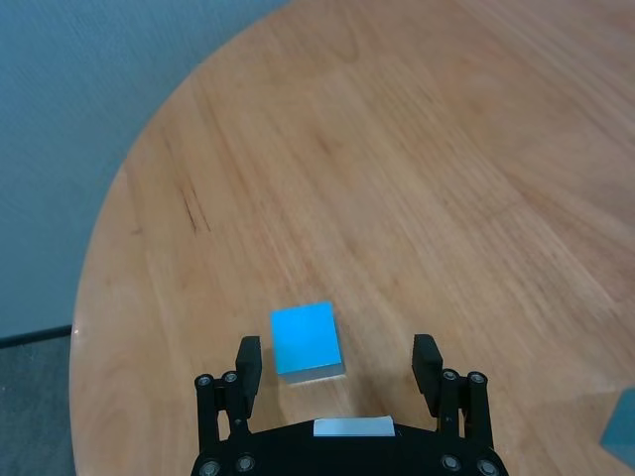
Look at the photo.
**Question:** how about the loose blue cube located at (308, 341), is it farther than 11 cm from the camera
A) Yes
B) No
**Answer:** A) Yes

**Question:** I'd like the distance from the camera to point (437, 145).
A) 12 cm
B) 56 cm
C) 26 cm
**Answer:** C) 26 cm

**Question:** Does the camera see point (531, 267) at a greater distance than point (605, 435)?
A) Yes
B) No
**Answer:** A) Yes

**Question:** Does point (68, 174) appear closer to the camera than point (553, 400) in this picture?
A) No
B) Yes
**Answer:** A) No

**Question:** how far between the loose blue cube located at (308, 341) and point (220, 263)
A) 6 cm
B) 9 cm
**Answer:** B) 9 cm

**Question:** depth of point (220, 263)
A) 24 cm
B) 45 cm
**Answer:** A) 24 cm

